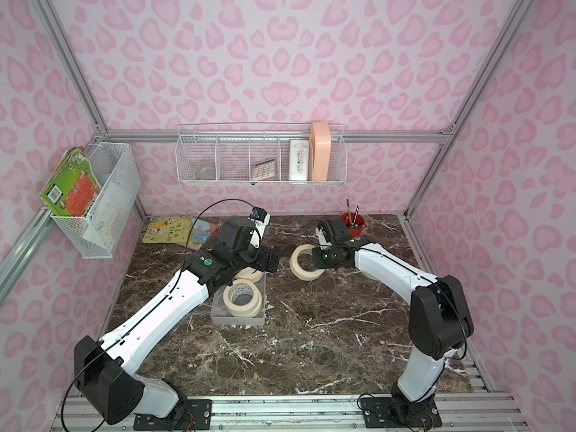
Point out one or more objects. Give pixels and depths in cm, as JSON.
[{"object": "pink plastic case", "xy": [320, 131], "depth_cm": 84.1}, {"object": "white card box", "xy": [298, 149], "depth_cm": 93.7}, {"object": "clear round container", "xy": [203, 173], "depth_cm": 95.3}, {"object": "white paper booklet", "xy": [104, 233], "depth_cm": 74.6}, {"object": "white mesh side basket", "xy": [99, 234], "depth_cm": 74.1}, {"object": "yellow green children's book", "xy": [163, 229], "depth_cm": 118.2}]
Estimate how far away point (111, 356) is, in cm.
41.0
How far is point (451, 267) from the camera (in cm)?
102.4
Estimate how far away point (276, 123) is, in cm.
96.8
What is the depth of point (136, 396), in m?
0.45
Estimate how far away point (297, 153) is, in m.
0.94
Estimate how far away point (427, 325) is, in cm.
48.5
